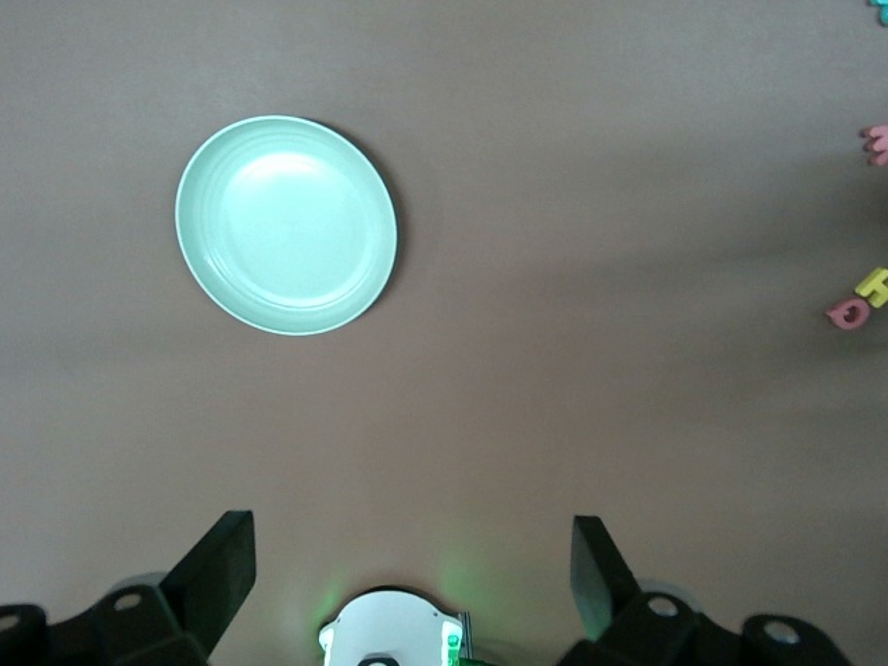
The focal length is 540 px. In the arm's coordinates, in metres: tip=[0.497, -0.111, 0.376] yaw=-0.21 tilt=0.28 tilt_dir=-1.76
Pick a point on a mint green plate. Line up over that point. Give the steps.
Mint green plate: pixel (285, 211)
Where the gripper would land: (434, 262)
Offset right in the image ≈ -0.138 m
Offset up in the image ≈ 0.052 m
Image right, in the arm's axes = (cos(yaw), sin(yaw)) = (cos(-0.21), sin(-0.21)) = (0.978, -0.208)
Image up, in the arm's axes = (-sin(yaw), cos(yaw)) = (0.208, 0.978)
Move = offset right × image right + offset up × image up = -0.138 × (0.978, -0.208) + 0.052 × (0.208, 0.978) = (-0.124, 0.080) m
Target = tip + move = (0.497, -0.111) + (-0.124, 0.080) = (0.373, -0.031) m
Distance to move = √((-0.124)² + 0.080²) = 0.148 m
Lined up to begin with (within 0.02 m)? 0.148 ≥ 0.02, so no
